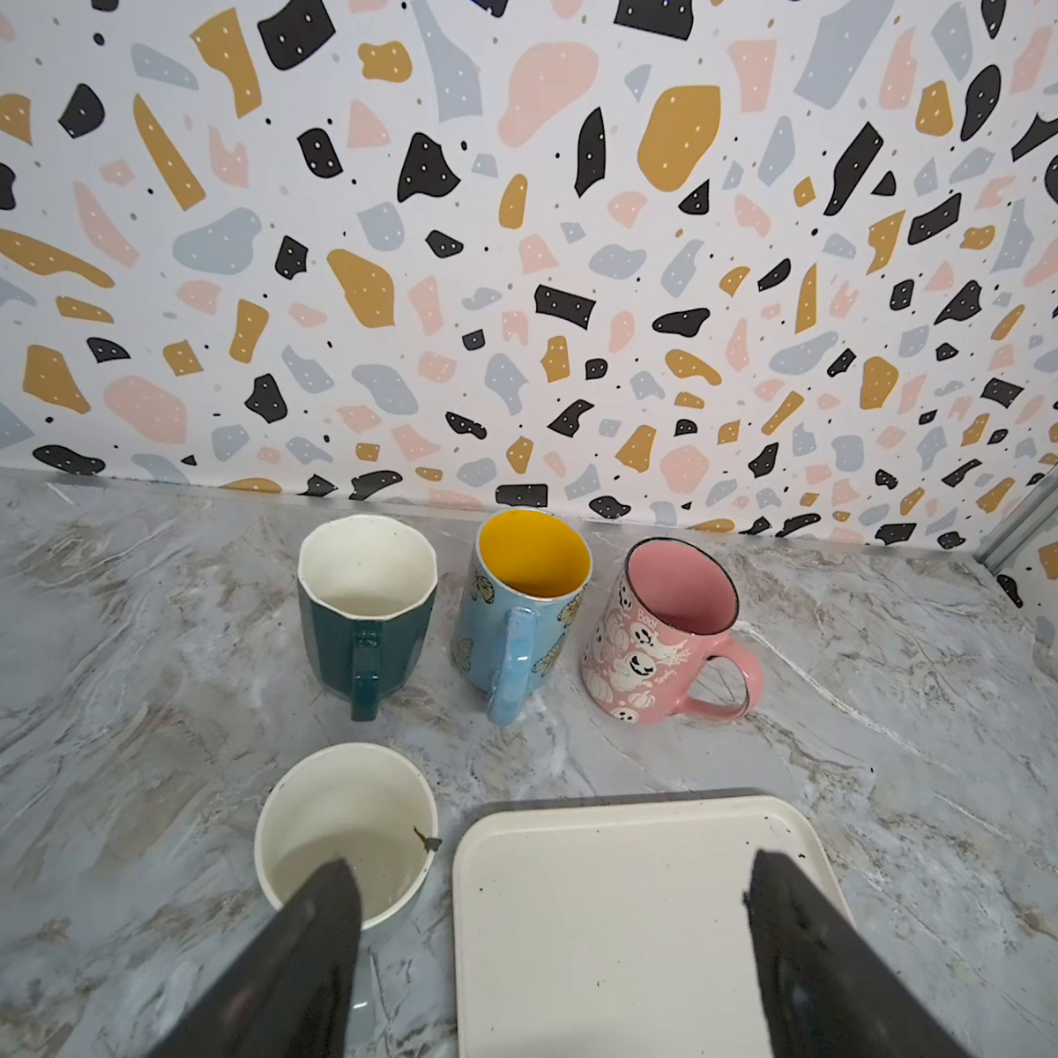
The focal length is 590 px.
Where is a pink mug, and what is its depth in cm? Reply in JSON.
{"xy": [630, 655], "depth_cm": 42.8}
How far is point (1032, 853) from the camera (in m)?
0.496
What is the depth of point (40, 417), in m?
0.478
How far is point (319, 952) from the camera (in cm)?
7.8
